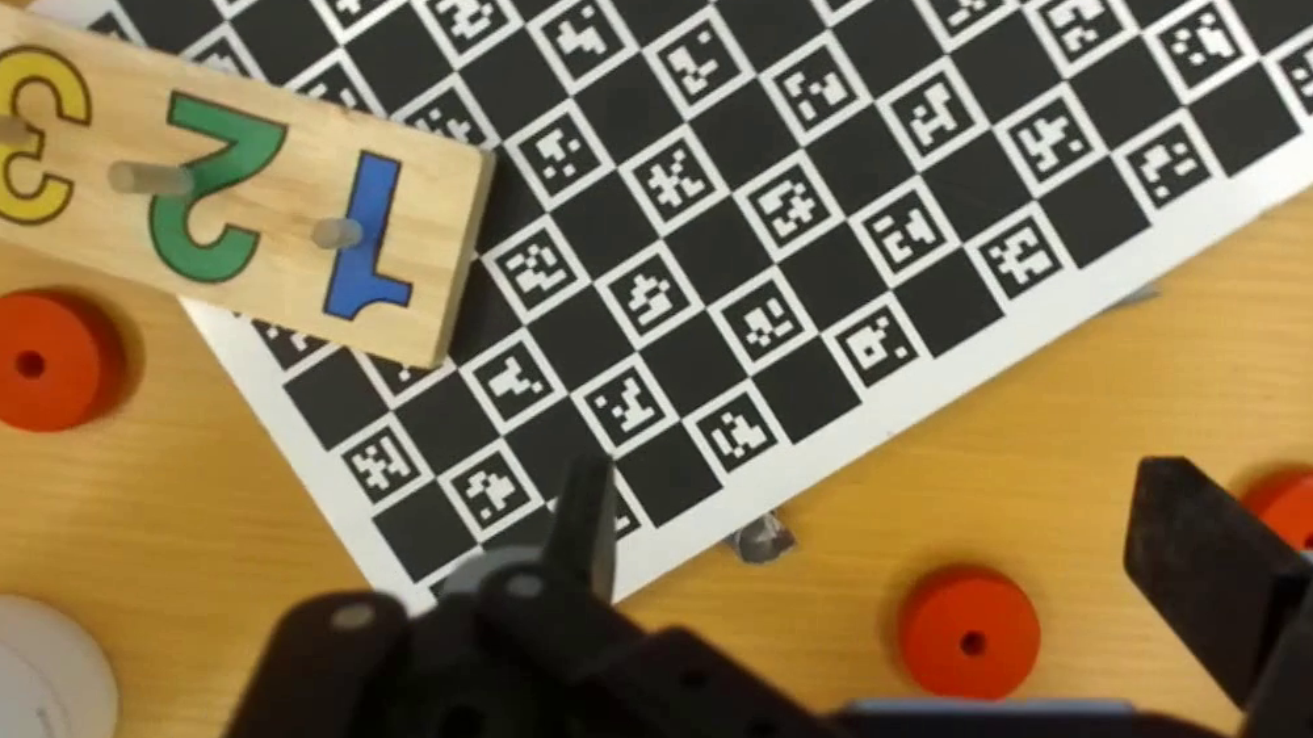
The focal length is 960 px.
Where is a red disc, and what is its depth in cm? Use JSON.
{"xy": [1305, 503], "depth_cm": 24.9}
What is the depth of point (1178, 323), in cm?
25.2
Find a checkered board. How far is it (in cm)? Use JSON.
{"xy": [880, 109], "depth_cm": 22.8}
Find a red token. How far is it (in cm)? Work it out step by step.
Location: (40, 342)
Endpoints: (43, 292), (43, 431)
Apparent span = 431 − 292 = 139 px
Actual span ≈ 3.6 cm
Distance = focal length × actual span ÷ apparent span = 960 × 3.6 ÷ 139 = 24.9 cm
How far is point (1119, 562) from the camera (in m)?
0.262
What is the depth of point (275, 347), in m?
0.239
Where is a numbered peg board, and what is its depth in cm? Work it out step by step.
Location: (297, 162)
Endpoints: (112, 274), (177, 58)
Apparent span = √((177 − 112)² + (274 − 58)²) = 226 px
Actual span ≈ 5.3 cm
Distance = focal length × actual span ÷ apparent span = 960 × 5.3 ÷ 226 = 22.5 cm
